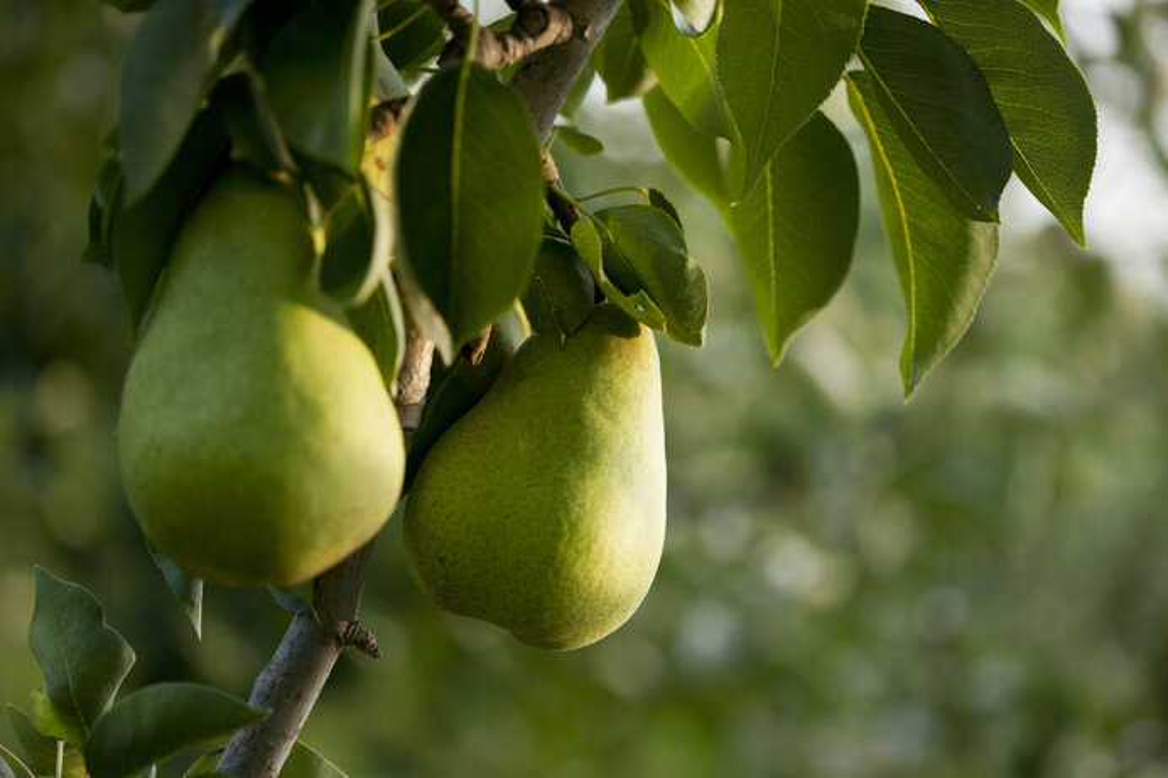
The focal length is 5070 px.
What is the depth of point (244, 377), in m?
1.275
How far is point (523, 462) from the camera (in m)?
1.394
